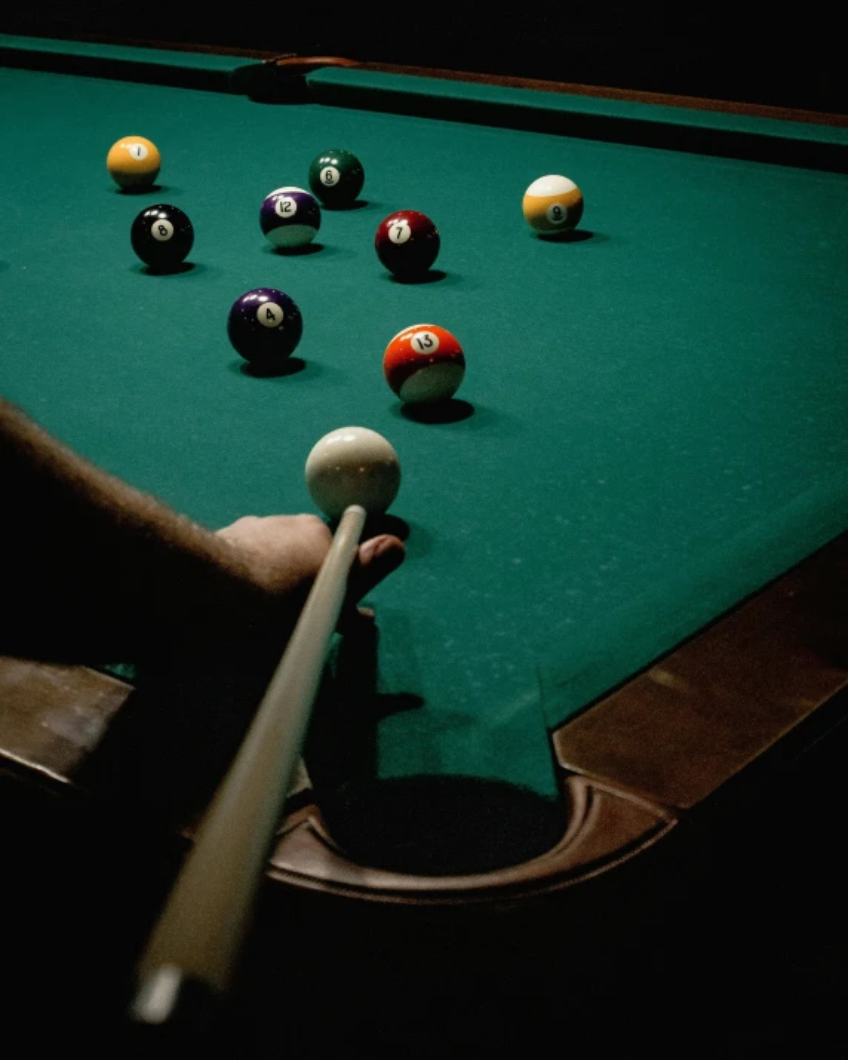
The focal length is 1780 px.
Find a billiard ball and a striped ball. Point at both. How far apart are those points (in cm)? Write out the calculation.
Billiard ball: at (353, 472), depth ≈ 105.4 cm
Striped ball: at (289, 217), depth ≈ 163.5 cm
Difference in the image plane ≈ 26.6 cm
Depth difference = 163.5 - 105.4 = 58.1 cm
Distance = sqrt(difference in the image plane^2 + depth difference^2) = sqrt(26.6^2 + 58.1^2) = 63.9 cm
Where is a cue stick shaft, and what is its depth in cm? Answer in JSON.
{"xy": [246, 807], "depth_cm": 64.9}
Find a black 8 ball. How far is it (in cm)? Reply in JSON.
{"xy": [162, 236], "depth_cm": 158.2}
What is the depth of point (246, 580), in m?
0.906
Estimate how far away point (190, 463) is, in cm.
116.7
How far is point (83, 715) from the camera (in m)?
0.879
